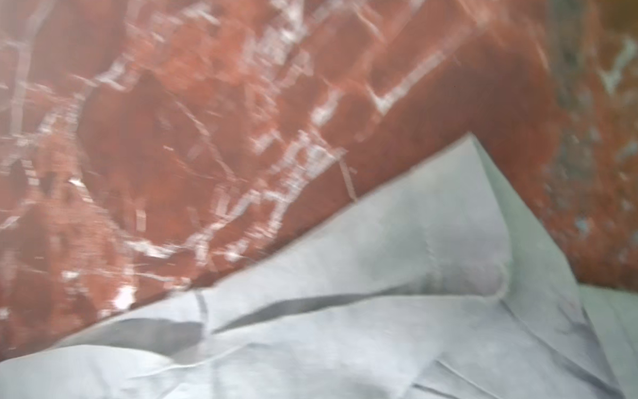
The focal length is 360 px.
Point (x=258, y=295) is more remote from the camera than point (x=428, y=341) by 35 millimetres.
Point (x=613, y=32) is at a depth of 141 millimetres.
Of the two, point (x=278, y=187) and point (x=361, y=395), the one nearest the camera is point (x=361, y=395).
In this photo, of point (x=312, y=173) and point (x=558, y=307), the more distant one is point (x=312, y=173).
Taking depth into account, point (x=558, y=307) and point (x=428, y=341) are 45 millimetres apart.
